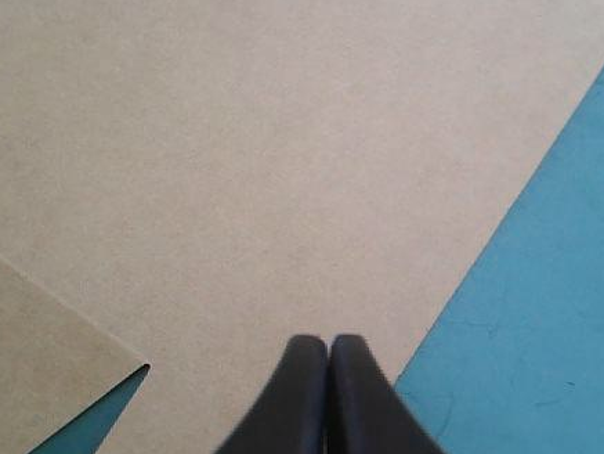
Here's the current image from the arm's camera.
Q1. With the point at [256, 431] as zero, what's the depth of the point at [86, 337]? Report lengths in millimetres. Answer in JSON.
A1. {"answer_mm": 242}

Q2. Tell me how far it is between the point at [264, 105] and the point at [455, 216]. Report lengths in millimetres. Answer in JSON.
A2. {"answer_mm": 115}

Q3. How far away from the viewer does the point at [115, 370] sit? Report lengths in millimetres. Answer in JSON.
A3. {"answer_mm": 326}

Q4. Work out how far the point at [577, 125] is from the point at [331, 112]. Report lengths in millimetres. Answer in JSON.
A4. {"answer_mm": 130}

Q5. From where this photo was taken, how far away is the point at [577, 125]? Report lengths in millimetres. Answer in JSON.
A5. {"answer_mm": 357}

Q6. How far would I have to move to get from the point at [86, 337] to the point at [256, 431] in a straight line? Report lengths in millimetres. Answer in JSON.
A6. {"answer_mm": 262}

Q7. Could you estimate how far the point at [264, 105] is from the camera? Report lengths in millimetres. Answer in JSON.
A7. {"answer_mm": 358}

